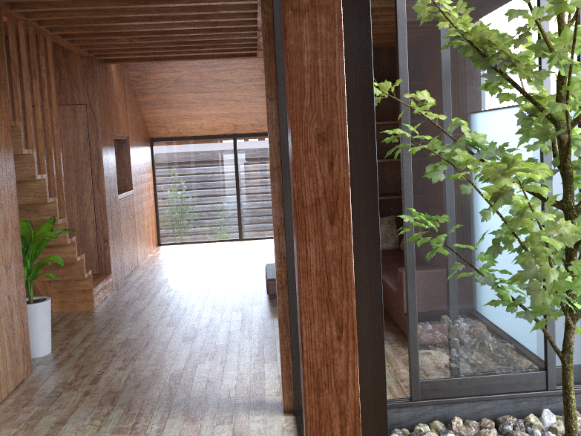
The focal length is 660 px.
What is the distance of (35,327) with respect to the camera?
14.8ft

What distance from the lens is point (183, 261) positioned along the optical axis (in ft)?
26.7

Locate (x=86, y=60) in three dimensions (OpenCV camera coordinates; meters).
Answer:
(-1.97, -1.52, 6.35)

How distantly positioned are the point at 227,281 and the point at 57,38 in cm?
284

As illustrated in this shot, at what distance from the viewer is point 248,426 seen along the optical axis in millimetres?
3234

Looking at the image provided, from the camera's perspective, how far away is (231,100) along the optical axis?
8.73 metres

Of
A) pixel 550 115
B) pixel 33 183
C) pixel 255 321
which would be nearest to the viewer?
pixel 550 115

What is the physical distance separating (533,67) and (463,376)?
1.76m

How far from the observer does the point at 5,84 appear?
403cm

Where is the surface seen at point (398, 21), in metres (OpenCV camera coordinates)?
(0.53, -0.96, 3.19)

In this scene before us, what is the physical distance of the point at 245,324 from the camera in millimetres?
5071

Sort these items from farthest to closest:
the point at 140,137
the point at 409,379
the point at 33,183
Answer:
the point at 140,137
the point at 33,183
the point at 409,379

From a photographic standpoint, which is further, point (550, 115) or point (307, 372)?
point (550, 115)

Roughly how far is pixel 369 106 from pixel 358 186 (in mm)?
147

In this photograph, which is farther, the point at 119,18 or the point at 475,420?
the point at 119,18

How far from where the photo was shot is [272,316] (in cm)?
529

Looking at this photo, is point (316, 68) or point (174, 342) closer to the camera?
point (316, 68)

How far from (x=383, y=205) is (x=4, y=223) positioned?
13.7 ft

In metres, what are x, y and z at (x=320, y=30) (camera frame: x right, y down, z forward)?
(0.05, -0.32, 1.13)

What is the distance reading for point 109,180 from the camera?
6696mm

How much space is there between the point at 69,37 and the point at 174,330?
8.16 feet

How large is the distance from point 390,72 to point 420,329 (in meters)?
4.16

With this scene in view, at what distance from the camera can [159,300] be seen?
6072mm
